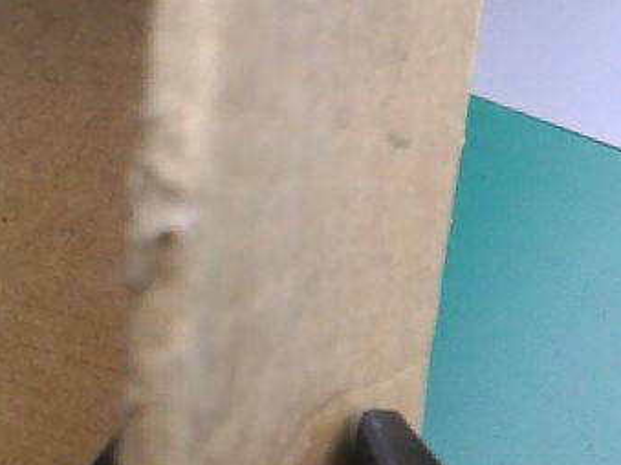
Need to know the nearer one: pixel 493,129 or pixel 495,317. Pixel 495,317.
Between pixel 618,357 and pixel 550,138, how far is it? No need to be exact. 17cm.
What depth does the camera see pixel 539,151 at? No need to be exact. 63cm.
